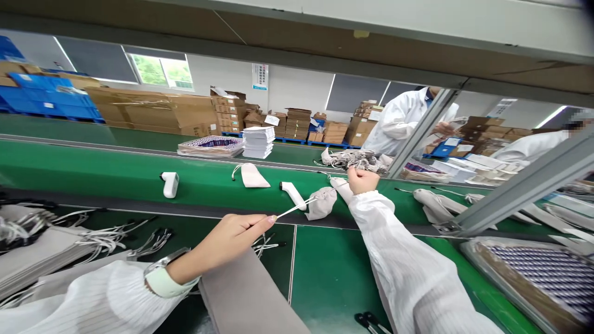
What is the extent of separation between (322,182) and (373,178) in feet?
0.894

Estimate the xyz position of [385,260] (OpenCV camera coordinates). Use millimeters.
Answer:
(139, 201, 236)

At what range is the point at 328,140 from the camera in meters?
2.733

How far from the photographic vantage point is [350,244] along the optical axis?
30.9 centimetres

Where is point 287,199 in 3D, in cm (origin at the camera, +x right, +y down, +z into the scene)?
(-4.3, 12.8, 44.7)

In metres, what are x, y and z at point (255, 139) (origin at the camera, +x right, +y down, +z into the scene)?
(-0.197, -0.170, 0.630)

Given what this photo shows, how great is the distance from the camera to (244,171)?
0.530 metres

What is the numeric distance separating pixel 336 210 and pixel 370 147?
76.7 cm

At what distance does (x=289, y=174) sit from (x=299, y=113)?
2371 millimetres

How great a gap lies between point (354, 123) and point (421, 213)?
264.4cm

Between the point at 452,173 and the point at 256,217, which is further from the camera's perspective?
the point at 452,173

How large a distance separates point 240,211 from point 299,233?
148 mm

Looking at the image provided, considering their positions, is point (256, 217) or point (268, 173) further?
point (268, 173)

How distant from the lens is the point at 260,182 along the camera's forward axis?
497 mm

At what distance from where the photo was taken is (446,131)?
666 mm

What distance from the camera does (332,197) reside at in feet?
0.881

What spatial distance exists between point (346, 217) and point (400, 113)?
778mm

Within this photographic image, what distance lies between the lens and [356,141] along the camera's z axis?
8.879ft

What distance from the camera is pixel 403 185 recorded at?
62.2 centimetres

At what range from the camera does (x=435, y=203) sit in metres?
0.451
